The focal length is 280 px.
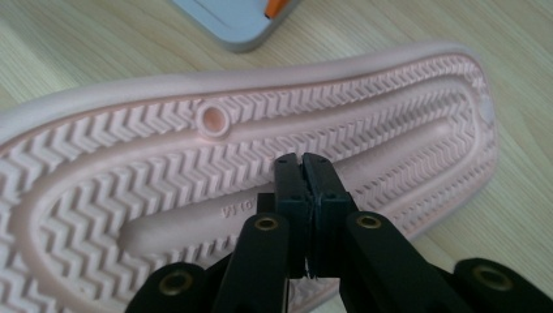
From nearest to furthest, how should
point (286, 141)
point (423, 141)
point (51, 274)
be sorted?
point (51, 274)
point (286, 141)
point (423, 141)

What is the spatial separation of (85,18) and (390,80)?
20.8 centimetres

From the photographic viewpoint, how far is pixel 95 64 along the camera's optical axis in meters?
0.195

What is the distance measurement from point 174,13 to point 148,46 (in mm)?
29

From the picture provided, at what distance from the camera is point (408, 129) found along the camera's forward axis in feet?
0.520

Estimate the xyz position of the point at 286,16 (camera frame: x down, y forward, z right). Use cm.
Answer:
(-9.7, 19.6, 0.7)

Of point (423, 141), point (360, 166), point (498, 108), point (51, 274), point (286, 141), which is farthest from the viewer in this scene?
point (498, 108)

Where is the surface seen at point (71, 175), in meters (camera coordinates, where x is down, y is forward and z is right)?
(0.006, 0.083, -0.060)

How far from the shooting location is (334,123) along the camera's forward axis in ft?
0.421

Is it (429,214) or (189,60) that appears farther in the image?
(189,60)

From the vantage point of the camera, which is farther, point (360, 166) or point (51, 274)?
point (360, 166)

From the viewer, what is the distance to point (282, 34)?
0.196m

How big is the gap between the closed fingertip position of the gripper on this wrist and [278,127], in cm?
2.0

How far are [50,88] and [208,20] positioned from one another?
0.119 meters

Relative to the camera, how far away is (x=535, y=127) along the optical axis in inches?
7.42

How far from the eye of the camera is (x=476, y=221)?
18.4 centimetres

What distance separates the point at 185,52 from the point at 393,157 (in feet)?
0.496

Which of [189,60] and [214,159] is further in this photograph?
[189,60]

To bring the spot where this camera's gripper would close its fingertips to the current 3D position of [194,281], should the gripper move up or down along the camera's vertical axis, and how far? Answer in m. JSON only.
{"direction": "down", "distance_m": 0.018}

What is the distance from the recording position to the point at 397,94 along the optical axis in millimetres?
149

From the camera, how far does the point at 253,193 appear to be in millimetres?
112

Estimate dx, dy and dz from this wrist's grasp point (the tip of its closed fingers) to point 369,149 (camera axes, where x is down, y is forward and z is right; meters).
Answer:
(-0.010, 0.038, 0.041)

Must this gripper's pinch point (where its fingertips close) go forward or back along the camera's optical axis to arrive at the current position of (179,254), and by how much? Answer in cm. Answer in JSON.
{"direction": "back", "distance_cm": 1.8}

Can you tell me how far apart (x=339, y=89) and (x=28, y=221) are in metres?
0.118

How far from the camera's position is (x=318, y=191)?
7.9 centimetres

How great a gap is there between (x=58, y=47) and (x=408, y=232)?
25.7 cm

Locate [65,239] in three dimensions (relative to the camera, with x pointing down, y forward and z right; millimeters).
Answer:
(24, 81, -60)
